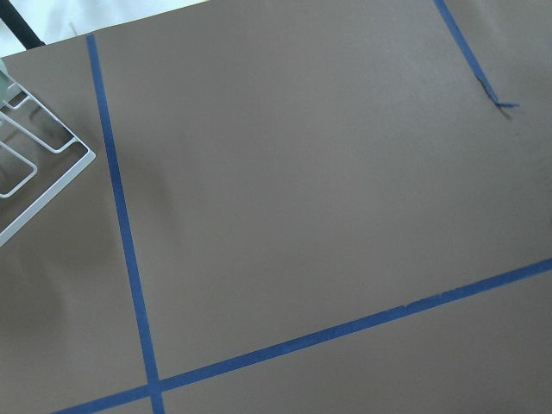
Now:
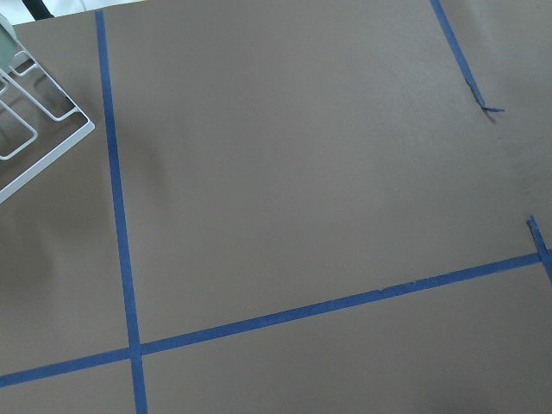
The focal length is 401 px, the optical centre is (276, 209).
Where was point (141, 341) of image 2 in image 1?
[160, 377]
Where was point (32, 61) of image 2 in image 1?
[25, 93]
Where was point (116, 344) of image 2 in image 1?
[134, 382]
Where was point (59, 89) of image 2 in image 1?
[56, 119]
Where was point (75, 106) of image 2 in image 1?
[74, 136]
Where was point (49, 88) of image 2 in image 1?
[45, 119]
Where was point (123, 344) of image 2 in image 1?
[142, 381]
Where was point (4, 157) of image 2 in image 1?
[5, 195]
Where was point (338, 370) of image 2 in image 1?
[368, 394]
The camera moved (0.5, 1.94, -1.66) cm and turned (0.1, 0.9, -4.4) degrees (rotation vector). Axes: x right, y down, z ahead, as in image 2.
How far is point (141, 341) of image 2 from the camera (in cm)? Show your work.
Match in image 1: (160, 377)
Lens distortion: small
Without the rotation = (160, 377) rotated by (-0.1, -0.9, 4.4) degrees = (140, 369)
Parallax in y = 369 - 341 = 28 px
Pixels from centre = 369 - 209 = 160 px
Depth = (focal length * move down - pixels from centre * move ahead) / parallax = (401 * 1.94 - 160 * (-1.66)) / 28 = (777.94 - (-265.6)) / 28 = 1043.54 / 28 = 37.3 cm
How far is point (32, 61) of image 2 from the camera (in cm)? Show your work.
Match in image 1: (25, 93)
Lens distortion: small
Without the rotation = (25, 93) rotated by (-0.1, -0.9, 4.4) degrees = (26, 73)
Parallax in y = 73 - 61 = 12 px
Pixels from centre = 73 - 209 = -136 px
Depth = (focal length * move down - pixels from centre * move ahead) / parallax = (401 * 1.94 - (-136) * (-1.66)) / 12 = (777.94 - 225.76) / 12 = 552.18 / 12 = 46.0 cm
